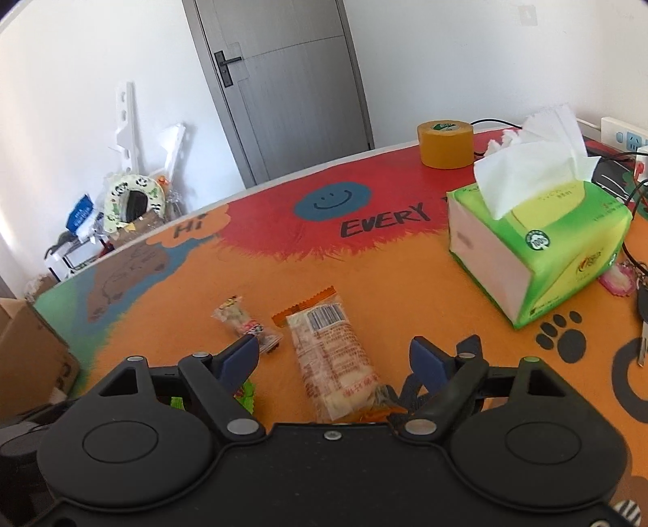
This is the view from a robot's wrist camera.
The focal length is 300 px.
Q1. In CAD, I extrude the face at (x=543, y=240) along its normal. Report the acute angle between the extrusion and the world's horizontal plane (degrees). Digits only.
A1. 79

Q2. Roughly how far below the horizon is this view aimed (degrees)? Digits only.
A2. 38

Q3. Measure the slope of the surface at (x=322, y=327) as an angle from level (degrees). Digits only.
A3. 1

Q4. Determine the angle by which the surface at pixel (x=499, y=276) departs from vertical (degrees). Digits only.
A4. 1

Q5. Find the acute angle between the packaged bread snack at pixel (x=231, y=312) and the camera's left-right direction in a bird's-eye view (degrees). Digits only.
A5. 41

